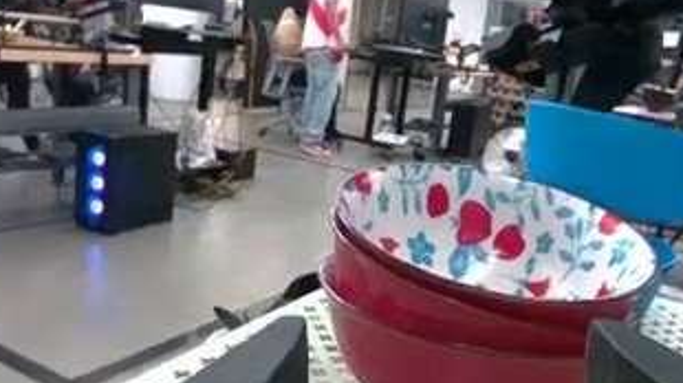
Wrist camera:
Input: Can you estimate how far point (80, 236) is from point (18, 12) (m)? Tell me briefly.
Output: The estimated distance from point (80, 236) to point (18, 12) is 1.345 m.
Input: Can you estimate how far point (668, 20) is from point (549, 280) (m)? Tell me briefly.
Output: The estimated distance from point (668, 20) to point (549, 280) is 0.209 m.
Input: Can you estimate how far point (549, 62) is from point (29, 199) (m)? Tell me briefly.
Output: The estimated distance from point (549, 62) to point (29, 199) is 4.356 m.
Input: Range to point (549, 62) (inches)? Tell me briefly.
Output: The distance between the lens and point (549, 62) is 18.5 in.
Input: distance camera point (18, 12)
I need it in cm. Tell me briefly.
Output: The estimated depth of point (18, 12) from the camera is 413.8 cm.
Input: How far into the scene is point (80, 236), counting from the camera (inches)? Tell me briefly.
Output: From the lens, point (80, 236) is about 149.4 in away.
